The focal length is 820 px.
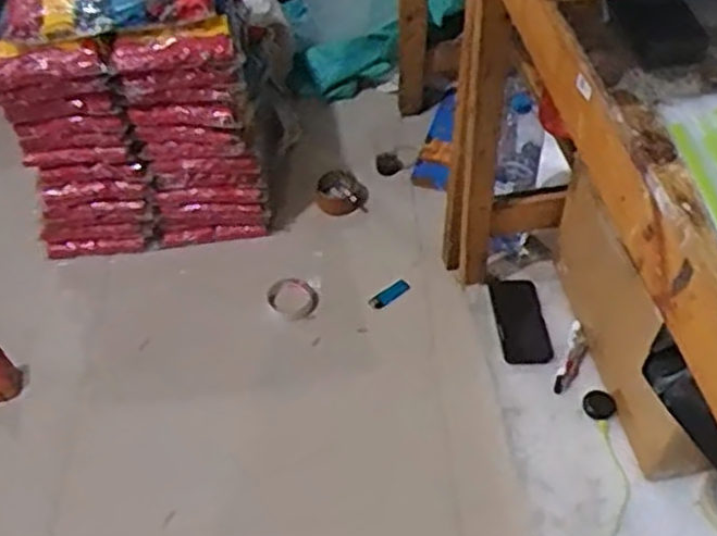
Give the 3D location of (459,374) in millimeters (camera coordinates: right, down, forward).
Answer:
(161, 169, 1305)

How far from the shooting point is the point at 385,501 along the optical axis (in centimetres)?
119.8

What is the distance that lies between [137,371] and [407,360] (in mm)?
467

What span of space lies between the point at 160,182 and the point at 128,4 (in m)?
0.324

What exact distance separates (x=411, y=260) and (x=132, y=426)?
579 millimetres

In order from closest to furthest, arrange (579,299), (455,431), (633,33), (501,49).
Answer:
(633,33)
(501,49)
(455,431)
(579,299)

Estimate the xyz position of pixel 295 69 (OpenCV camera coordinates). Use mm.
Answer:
(-133, -420, 1734)

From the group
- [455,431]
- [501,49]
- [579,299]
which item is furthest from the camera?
[579,299]

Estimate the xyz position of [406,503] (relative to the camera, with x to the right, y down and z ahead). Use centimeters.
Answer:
(7.0, 34.3, 119.7)

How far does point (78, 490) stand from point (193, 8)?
28.52 inches

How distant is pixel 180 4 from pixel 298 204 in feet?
1.618

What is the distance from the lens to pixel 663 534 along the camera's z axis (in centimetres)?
114.8

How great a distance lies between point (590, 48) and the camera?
715mm

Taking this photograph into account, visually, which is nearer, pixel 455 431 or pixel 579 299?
pixel 455 431

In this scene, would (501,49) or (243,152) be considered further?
(243,152)

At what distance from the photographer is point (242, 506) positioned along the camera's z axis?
120.0 centimetres

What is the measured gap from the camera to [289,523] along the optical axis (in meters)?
1.196

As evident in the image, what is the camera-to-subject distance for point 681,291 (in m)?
0.620

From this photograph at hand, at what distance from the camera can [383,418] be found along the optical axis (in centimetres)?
126.7

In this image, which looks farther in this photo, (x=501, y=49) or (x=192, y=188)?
(x=192, y=188)

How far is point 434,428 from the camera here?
124.4 cm

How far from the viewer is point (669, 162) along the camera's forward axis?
609mm

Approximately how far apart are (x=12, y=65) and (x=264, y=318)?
567 millimetres
